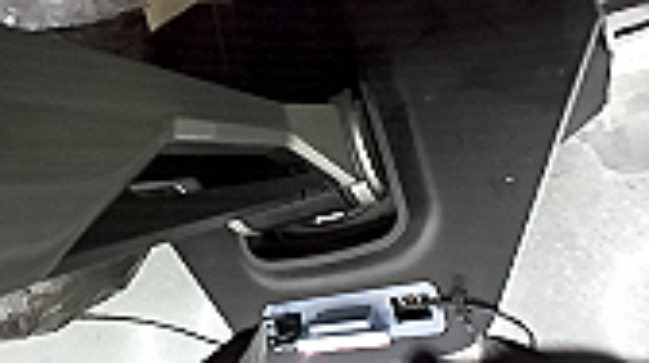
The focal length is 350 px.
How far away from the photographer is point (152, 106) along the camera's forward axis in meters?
0.140

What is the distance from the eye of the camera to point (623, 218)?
0.596m

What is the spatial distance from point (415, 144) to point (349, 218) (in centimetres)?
12.9

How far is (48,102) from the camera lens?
0.335ft

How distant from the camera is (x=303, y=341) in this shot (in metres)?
0.409

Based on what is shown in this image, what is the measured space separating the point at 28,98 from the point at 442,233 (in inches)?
16.81

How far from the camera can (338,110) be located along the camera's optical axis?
0.399 meters

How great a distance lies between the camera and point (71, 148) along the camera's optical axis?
4.10 inches

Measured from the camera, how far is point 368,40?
464 millimetres

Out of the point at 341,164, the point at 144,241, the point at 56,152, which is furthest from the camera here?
the point at 341,164

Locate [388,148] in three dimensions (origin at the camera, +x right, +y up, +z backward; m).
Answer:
(0.081, 0.041, -0.440)

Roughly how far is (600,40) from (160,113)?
16.65 inches

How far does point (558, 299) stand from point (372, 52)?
1.826 ft

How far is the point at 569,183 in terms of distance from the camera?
2.020ft

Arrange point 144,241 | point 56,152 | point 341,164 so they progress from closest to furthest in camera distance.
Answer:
point 56,152, point 144,241, point 341,164

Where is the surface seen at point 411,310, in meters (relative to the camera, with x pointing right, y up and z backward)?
(0.110, -0.162, -0.438)

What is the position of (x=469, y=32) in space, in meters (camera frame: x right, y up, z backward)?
(0.179, 0.183, -0.430)

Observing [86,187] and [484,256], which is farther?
[484,256]

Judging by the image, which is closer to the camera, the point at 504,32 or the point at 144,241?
the point at 144,241

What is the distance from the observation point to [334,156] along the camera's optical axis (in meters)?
0.357

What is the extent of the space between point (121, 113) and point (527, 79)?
0.438m

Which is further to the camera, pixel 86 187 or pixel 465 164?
pixel 465 164

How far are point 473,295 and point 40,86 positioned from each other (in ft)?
1.533
